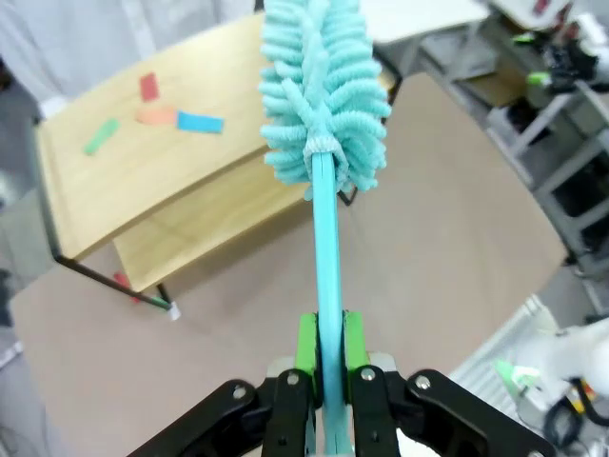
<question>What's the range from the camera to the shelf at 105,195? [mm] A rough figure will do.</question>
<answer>297</answer>
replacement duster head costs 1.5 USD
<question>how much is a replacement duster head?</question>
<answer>1.5 USD</answer>
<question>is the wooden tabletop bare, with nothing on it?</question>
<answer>No, it isn't</answer>
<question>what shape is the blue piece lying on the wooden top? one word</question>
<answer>Rectangle</answer>
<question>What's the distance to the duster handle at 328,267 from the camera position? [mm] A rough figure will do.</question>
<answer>137</answer>
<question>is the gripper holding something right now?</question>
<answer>Yes, it is</answer>
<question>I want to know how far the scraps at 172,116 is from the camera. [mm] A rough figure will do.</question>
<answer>329</answer>
